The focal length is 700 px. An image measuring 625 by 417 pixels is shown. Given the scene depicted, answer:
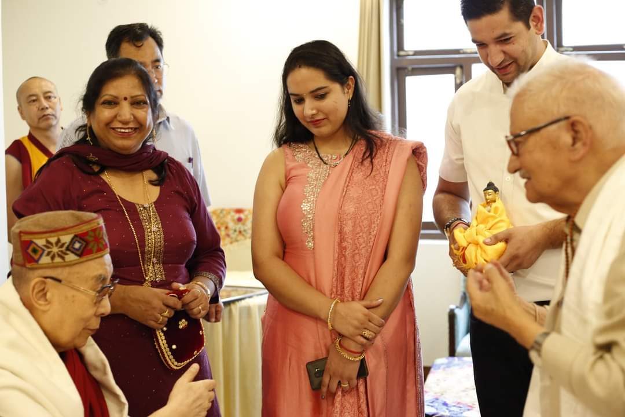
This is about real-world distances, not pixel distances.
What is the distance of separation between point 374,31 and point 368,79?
0.40m

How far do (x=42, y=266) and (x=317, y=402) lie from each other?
1.17 m

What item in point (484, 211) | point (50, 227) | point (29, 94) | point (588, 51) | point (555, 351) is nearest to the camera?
point (555, 351)

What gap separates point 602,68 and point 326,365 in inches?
52.3

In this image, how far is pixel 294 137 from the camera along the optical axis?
261 cm

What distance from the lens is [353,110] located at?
8.41 ft

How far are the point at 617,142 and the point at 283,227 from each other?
1.31 meters

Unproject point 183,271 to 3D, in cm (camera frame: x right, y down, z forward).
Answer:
(-44, 22, 242)

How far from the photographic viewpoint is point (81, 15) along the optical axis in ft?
22.1

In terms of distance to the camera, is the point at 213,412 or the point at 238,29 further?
the point at 238,29

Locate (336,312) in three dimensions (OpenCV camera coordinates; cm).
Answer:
(8, 34, 231)

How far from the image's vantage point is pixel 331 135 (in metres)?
2.56

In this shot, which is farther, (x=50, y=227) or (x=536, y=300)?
(x=536, y=300)

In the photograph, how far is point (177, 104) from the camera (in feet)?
21.8

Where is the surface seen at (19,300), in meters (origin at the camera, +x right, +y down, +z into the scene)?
(-0.65, 0.20, 1.56)

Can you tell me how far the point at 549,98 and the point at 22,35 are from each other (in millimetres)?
6482

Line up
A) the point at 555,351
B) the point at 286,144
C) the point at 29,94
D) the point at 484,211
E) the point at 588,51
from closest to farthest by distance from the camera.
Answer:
the point at 555,351 → the point at 484,211 → the point at 286,144 → the point at 29,94 → the point at 588,51

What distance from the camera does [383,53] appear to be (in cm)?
593

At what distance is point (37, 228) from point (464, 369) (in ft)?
11.0

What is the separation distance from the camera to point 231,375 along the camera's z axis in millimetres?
4039

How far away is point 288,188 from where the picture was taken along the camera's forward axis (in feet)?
8.12

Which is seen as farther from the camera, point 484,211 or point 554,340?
point 484,211

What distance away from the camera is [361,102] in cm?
257
